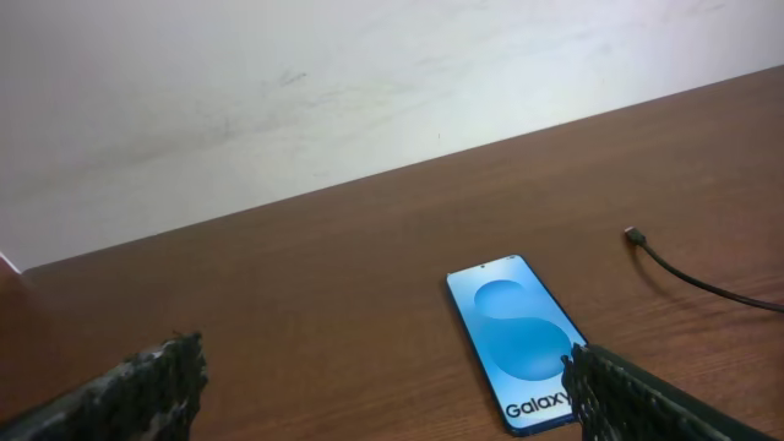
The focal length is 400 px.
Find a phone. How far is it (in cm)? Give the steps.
Pixel: (523, 332)
Edges: (481, 359), (571, 322)
Size in pixels = √((571 − 481)² + (359 − 322)²) = 97 px
Actual size ≈ 7.4 cm
Depth = focal length × actual size / size in pixels = 400 × 7.4 / 97 = 30.5 cm
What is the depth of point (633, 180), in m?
0.444
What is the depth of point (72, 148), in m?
0.578
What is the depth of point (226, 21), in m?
0.521
